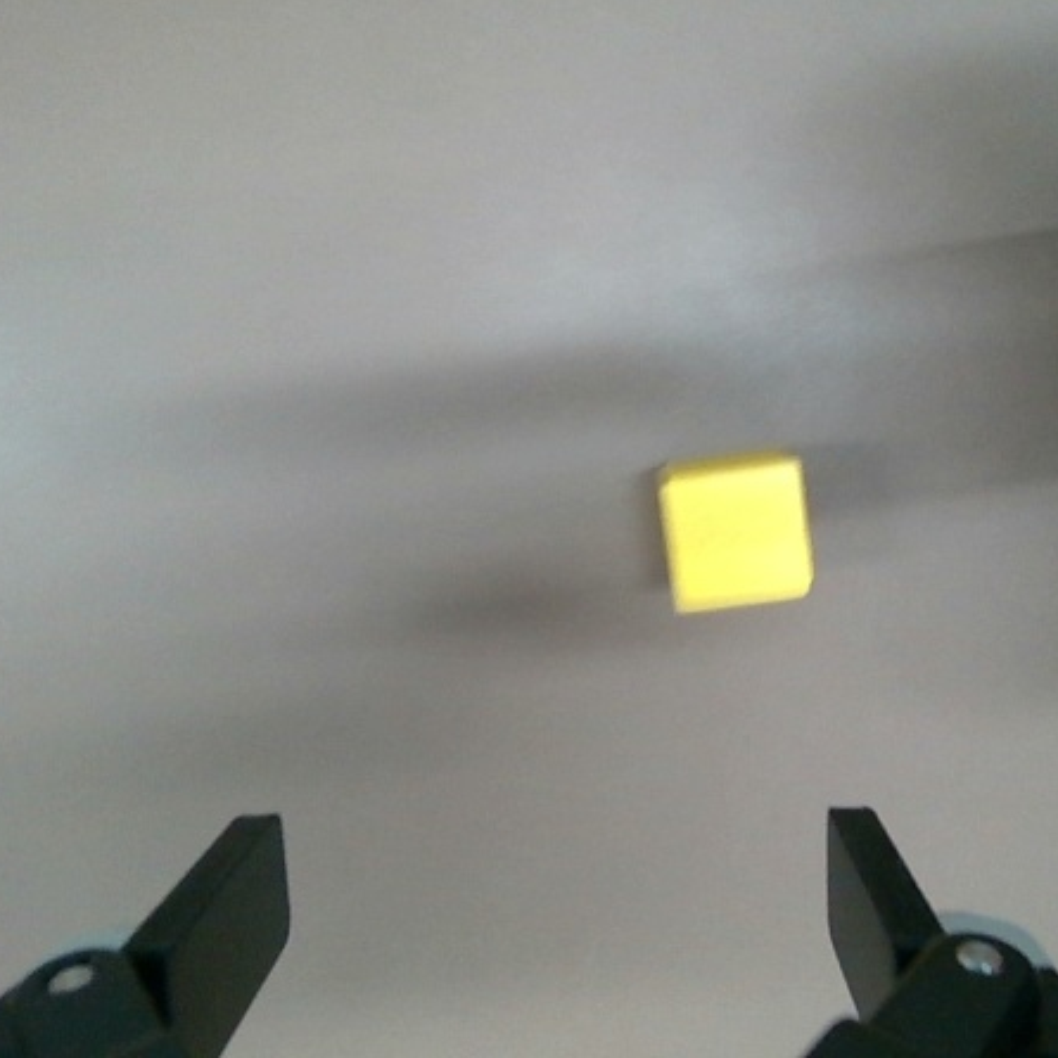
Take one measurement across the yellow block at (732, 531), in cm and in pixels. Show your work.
True span: about 5.5 cm
Edge pixels: (661, 541), (807, 522)
Span in the image = sqrt((807 - 661)^2 + (541 - 522)^2) = 147 px
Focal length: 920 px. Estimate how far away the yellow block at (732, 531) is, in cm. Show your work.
Depth = focal length * true span / span in the image = 920 * 5.5 / 147 = 34.4 cm
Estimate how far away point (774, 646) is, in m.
0.40
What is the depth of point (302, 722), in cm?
40.9
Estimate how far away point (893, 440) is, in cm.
38.5
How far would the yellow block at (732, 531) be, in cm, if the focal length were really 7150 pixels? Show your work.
Depth = focal length * true span / span in the image = 7150 * 5.5 / 147 = 267.5 cm
